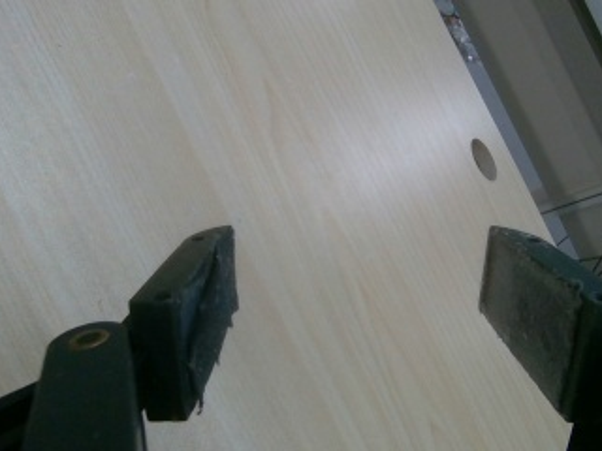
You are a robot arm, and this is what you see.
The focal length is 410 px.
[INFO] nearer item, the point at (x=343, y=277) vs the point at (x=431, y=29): point at (x=343, y=277)
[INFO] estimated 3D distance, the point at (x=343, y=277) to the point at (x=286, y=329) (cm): 5.5
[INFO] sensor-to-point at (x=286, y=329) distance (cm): 20.9
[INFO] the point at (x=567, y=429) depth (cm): 37.6
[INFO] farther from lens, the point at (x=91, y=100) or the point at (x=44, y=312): point at (x=91, y=100)
